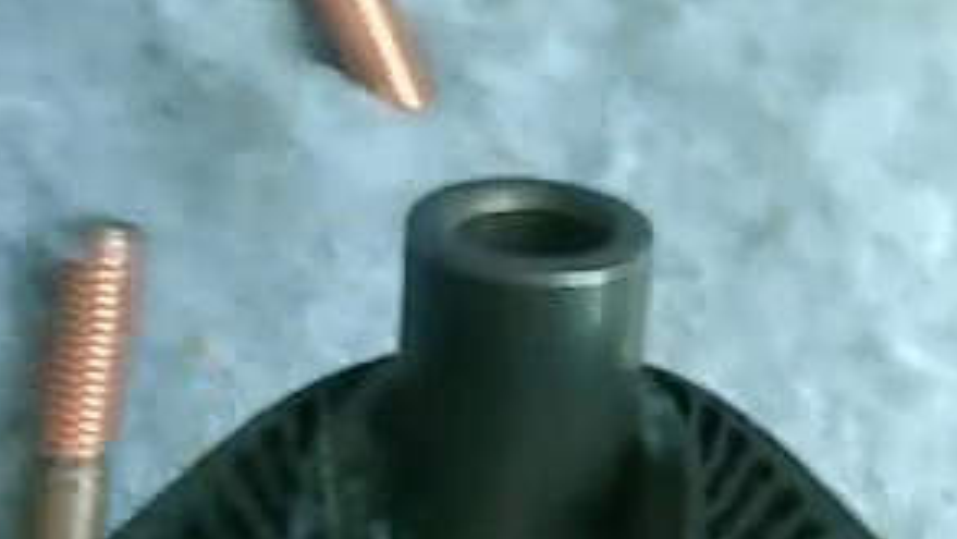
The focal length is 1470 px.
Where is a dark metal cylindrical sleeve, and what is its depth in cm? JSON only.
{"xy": [507, 406], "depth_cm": 10.8}
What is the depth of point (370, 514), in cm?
11.3
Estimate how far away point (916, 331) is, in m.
0.20
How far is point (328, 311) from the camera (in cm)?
18.4
